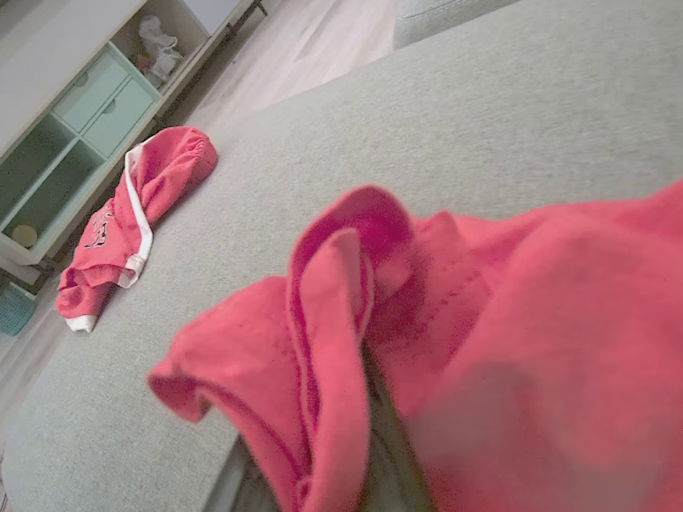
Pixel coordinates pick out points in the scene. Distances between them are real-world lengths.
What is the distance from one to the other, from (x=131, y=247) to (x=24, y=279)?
2.02 metres

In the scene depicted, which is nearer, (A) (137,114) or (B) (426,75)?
(B) (426,75)

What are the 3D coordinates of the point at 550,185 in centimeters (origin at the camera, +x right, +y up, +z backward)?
(8.1, 2.7, -17.7)

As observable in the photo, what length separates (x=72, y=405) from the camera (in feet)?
1.08

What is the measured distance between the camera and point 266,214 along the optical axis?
305 mm

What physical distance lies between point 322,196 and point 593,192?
0.15m

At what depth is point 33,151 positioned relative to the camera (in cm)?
194.2

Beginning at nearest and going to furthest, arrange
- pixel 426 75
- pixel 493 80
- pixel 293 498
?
pixel 293 498 → pixel 493 80 → pixel 426 75

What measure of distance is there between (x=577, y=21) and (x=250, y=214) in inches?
8.93

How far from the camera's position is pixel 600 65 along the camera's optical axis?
8.14 inches

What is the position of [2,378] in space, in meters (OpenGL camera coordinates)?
(-1.485, -0.528, -1.753)

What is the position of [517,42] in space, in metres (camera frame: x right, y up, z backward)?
(0.101, 0.122, -0.269)

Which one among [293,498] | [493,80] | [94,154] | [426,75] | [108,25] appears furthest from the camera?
[108,25]

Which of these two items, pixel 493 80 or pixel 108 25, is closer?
pixel 493 80

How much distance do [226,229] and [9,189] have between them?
2098 mm

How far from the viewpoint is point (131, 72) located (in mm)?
2133

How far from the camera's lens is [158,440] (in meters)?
0.23

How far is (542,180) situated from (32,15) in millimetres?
2775

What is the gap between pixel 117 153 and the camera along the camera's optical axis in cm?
206.0

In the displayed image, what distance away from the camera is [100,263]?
0.39 m

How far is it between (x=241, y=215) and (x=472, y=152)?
0.592 ft

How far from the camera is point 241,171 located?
1.311 ft

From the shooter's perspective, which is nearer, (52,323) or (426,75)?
(426,75)
